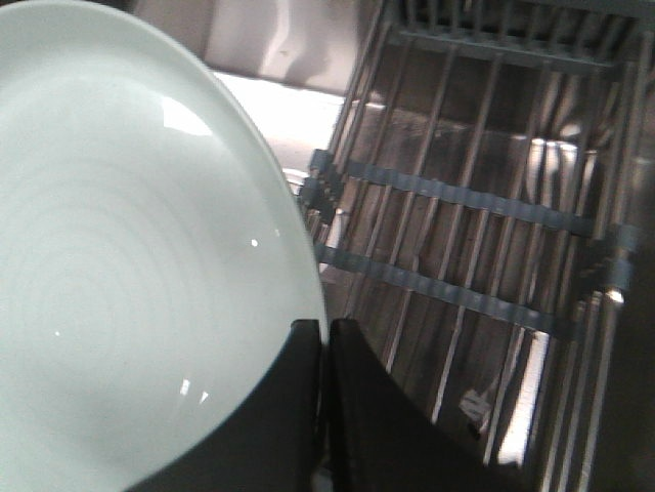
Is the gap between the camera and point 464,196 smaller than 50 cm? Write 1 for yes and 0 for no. 1
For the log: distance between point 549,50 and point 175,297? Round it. 32 cm
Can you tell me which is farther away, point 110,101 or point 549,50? point 549,50
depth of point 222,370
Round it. 14 cm
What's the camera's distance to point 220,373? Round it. 14 cm
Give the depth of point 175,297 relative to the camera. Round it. 15 cm
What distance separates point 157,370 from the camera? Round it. 15 cm
